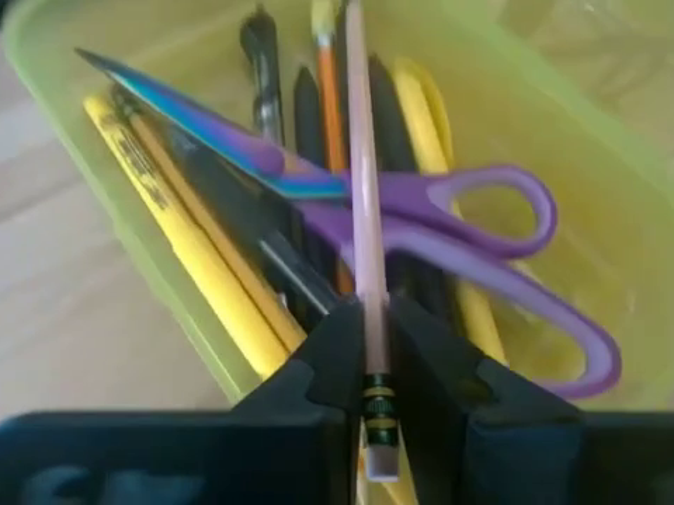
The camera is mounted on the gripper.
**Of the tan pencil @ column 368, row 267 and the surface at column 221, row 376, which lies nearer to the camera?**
tan pencil @ column 368, row 267

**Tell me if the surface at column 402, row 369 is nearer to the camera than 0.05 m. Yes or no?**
No

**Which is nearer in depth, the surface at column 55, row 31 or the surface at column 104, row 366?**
surface at column 104, row 366

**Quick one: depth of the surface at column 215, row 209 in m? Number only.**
0.147

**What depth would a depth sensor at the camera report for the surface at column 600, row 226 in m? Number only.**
0.177

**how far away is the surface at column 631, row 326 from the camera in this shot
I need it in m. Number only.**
0.163

